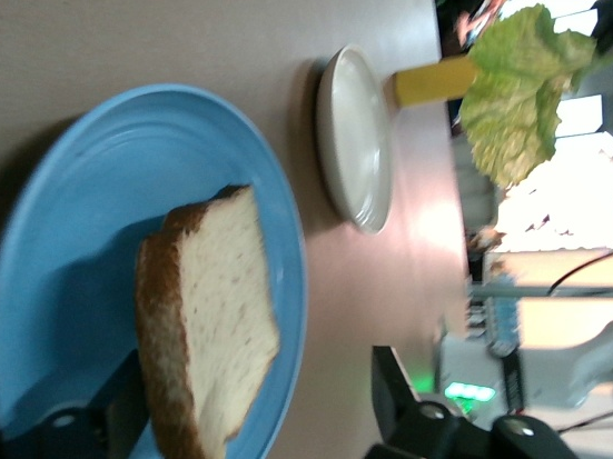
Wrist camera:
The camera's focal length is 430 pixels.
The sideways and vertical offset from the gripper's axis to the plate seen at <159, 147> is 5 centimeters left and 8 centimeters up.
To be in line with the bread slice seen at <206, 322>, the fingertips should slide 2 centimeters left.
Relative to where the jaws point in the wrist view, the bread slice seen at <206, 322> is 2 centimeters up.
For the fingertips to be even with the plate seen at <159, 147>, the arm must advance 5 centimeters.
